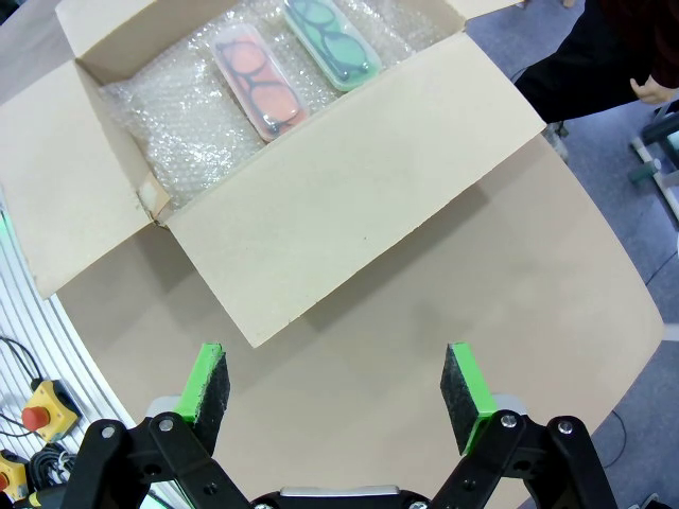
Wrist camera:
Input: distance from camera to the pink case?
Output: Depth: 41.3 cm.
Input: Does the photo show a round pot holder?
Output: no
Input: At which pixel can you see the tape measure, and how far away, in cm?
Output: I don't see any tape measure in this image.
